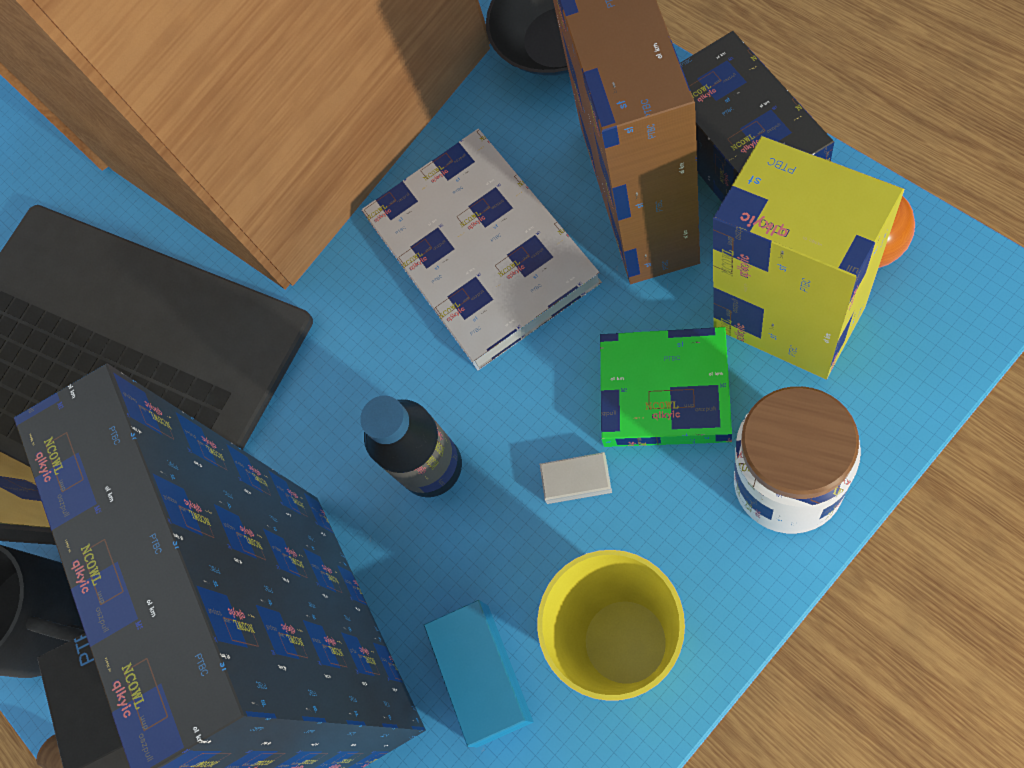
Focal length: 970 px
Who's farther from the camera here, the box at 636,129 or the block at 575,478?
block
Does the camera see point 184,202 from a shorter distance than point 652,138? (Y/N)
N
From where the camera is, is point 250,196 the more distant one compared to point 807,666? (Y/N)
N
Depth comparison between the bottle at 410,445 and point 380,126: which is farther?
point 380,126
Who's closer to the camera, point 652,2 or point 517,609?
point 652,2
In three-dimensional space, how far apart are point 517,609 and point 652,138? (in centimetres) Just the number.
34.1
